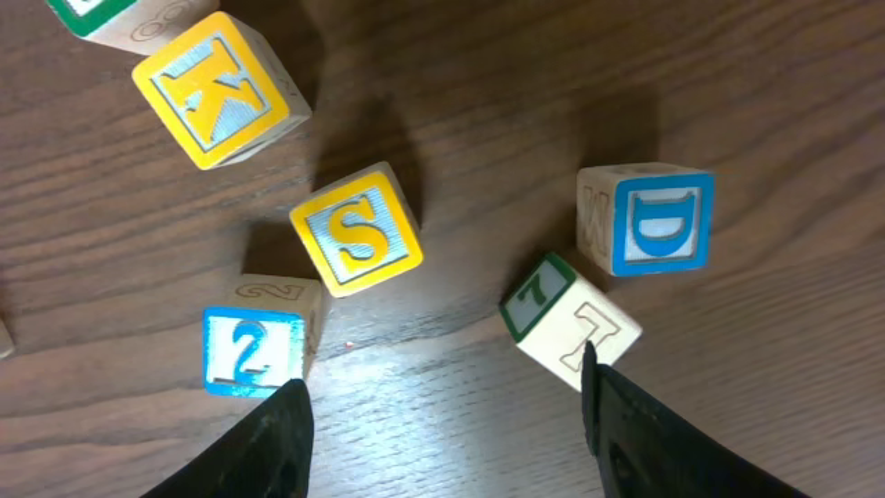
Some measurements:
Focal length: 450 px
To get the block at (643, 201) over to the cube at (354, 220), would it have to go right or left in the image? Left.
Does the cube at (354, 220) measure more than 2cm in width? Write 1 for yes and 0 for no. 1
